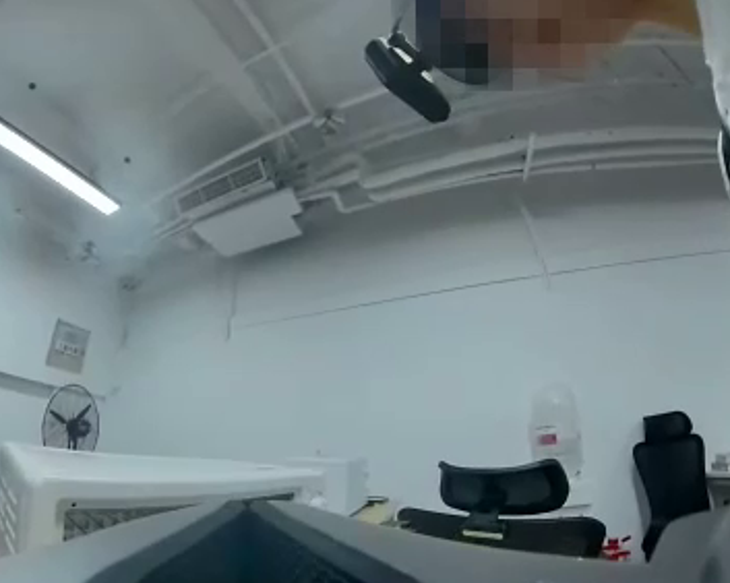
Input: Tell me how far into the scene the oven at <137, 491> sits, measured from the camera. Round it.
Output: ~20 cm
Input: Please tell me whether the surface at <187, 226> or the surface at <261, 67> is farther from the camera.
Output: the surface at <187, 226>
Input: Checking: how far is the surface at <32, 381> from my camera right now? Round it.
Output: ~200 cm
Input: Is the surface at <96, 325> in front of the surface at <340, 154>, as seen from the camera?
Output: no
